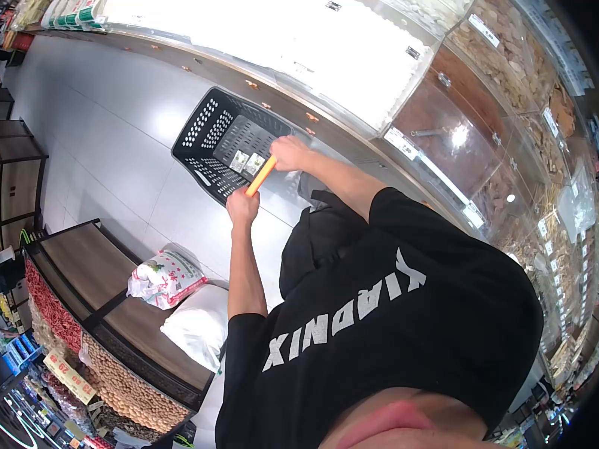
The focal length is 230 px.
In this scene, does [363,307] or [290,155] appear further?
[290,155]

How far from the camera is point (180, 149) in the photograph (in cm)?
92.5

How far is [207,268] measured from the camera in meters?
1.563

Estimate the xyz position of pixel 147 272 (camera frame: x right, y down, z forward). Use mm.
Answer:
(-984, 322, 1247)

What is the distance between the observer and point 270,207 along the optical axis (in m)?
1.415

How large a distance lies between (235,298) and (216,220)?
3.838 ft

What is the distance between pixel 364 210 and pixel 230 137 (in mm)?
1177

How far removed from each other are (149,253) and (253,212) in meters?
1.536

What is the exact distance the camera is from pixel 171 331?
115.6 centimetres

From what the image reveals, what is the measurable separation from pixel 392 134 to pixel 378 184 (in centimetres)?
24.5

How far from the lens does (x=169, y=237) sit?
1.562 meters

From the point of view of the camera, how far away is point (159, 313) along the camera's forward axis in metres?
1.246

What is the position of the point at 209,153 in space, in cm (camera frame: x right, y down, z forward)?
(-52.4, -41.9, 123.7)

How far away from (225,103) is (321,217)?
2.903 ft

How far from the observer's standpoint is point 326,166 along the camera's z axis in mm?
462

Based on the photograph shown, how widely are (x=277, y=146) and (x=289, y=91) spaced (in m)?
0.249

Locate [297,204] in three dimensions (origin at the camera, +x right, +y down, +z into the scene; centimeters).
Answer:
(-1.0, -12.6, 145.1)

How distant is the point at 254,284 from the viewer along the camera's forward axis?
0.470 metres

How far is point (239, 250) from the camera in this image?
20.35 inches

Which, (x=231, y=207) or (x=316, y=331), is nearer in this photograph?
(x=316, y=331)
